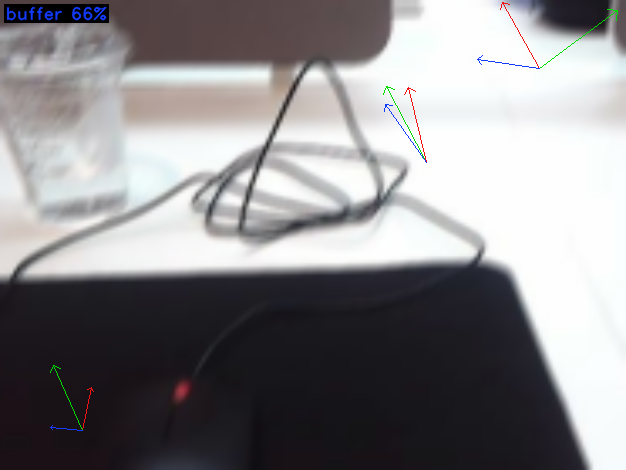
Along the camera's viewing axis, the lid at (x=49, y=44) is 46.2 centimetres out.
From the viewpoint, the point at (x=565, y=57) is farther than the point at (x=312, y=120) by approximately 13.4 centimetres.
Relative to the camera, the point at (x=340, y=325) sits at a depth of 37.6 centimetres.
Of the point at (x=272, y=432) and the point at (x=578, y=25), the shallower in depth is the point at (x=272, y=432).
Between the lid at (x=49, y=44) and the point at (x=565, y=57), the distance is 52.1 centimetres.
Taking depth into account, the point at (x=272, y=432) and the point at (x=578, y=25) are 71.4 centimetres apart.
